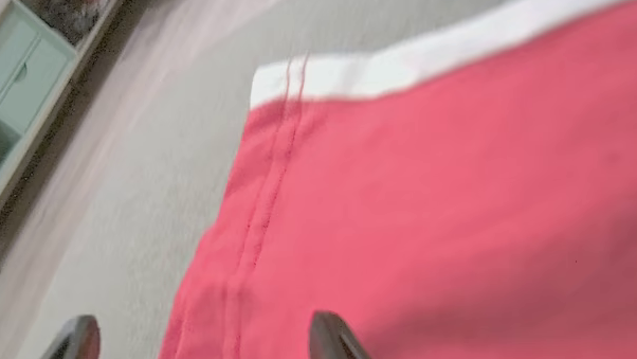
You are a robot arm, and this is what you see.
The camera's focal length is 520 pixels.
The point at (x=173, y=107) has a depth from the camera of forty-three centimetres.
The point at (x=74, y=169) has a depth from the camera of one hundred ninety centimetres.
The point at (x=424, y=38) has a depth from the camera of twenty-four centimetres.
The point at (x=205, y=77) has a depth from the camera of forty-two centimetres.
